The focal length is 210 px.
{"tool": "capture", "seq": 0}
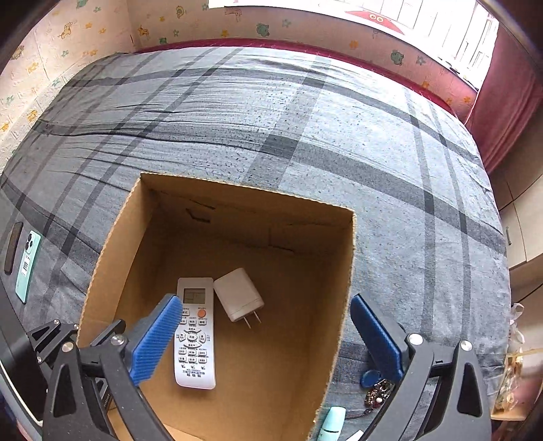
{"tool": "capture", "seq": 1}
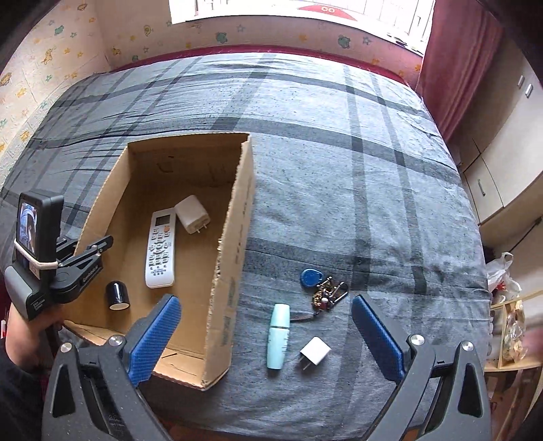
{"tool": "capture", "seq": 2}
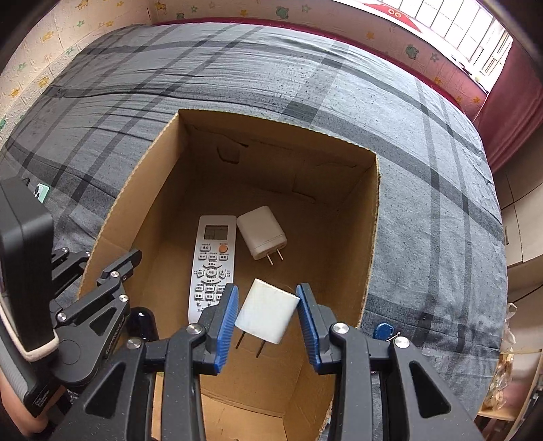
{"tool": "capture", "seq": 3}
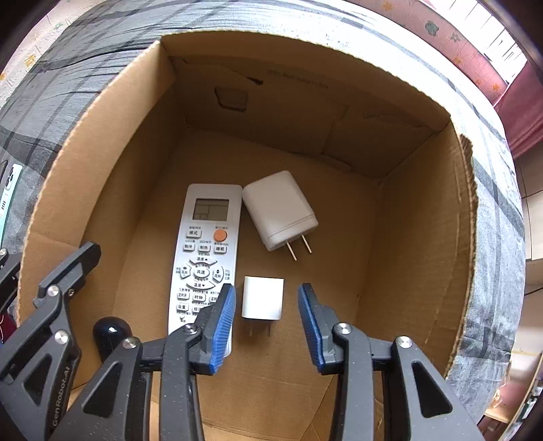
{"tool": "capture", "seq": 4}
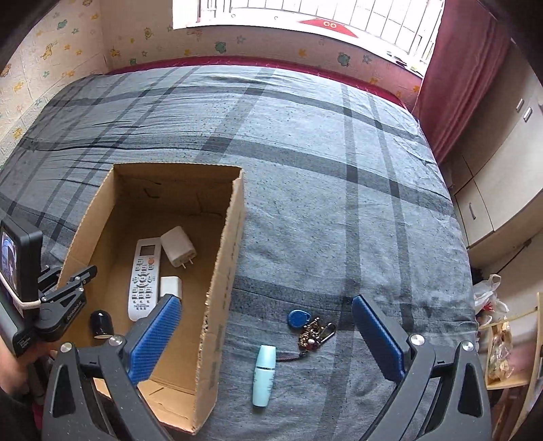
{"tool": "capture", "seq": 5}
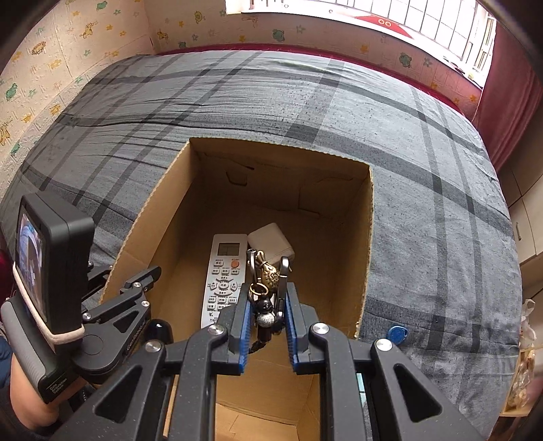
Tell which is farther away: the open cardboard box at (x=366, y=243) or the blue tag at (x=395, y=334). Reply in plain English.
The blue tag sits farther back.
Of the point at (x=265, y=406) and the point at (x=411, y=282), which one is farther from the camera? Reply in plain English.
The point at (x=411, y=282) is further.
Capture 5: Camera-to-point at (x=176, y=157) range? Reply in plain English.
Maybe 21 cm.
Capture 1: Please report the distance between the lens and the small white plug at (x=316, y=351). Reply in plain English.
The small white plug at (x=316, y=351) sits about 23 cm away.
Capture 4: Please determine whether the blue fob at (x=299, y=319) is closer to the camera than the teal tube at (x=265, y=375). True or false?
false
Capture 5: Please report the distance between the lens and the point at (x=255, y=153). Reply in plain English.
Its depth is about 22 cm.
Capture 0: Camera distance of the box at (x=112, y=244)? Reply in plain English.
Roughly 16 cm from the viewpoint.
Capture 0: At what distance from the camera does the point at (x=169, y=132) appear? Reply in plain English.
The point at (x=169, y=132) sits about 37 cm away.
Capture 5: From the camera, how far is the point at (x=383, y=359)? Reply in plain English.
The camera is 6 cm from the point at (x=383, y=359).
